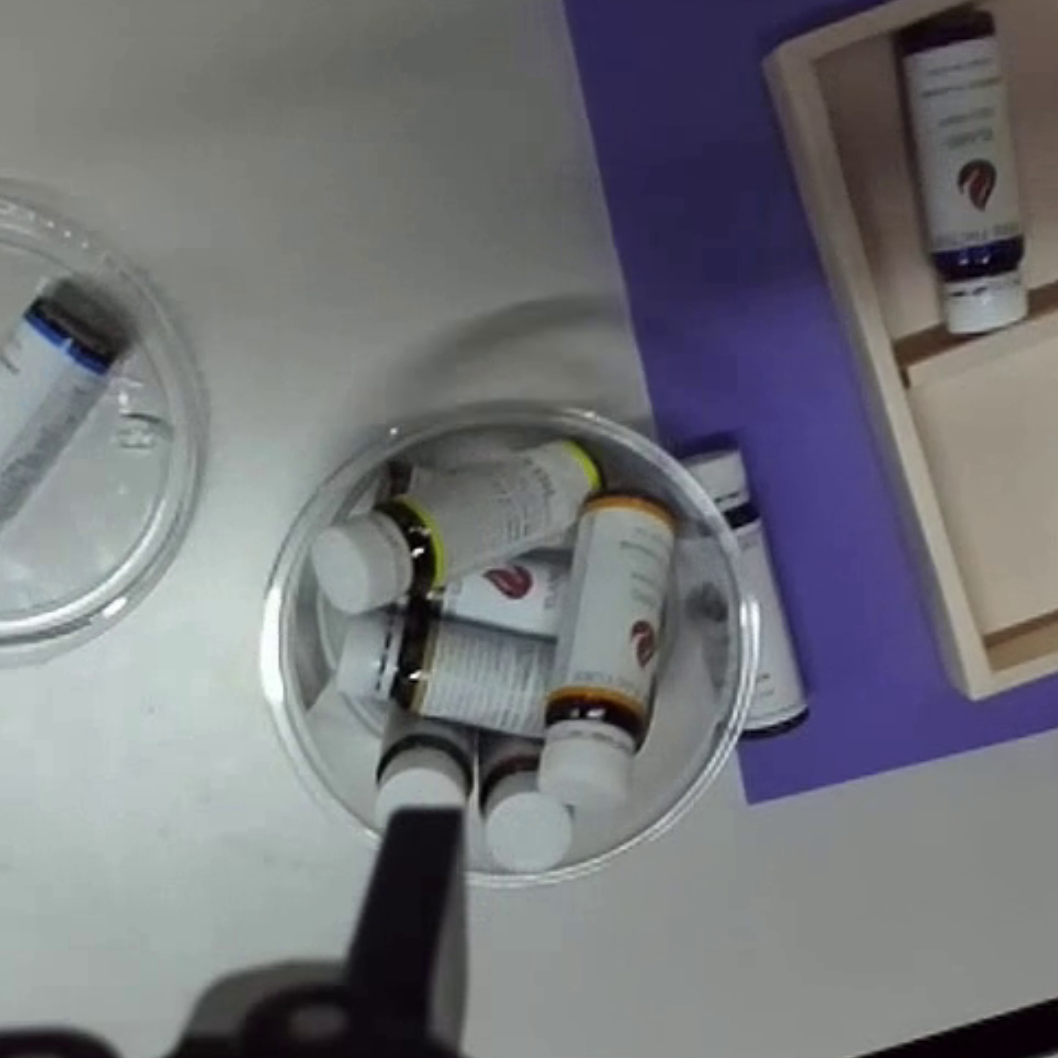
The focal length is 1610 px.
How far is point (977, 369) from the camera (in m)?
0.45
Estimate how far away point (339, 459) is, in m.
0.43
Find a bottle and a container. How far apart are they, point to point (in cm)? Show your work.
Bottle: at (953, 69), depth ≈ 40.5 cm
Container: at (75, 558), depth ≈ 43.3 cm
Offset across the image ≈ 26.0 cm
Depth offset = 43.3 - 40.5 = 2.8 cm
Distance = √(offset across the image² + depth offset²) = √(26.0² + 2.8²) = 26.2 cm
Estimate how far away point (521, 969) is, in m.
0.48
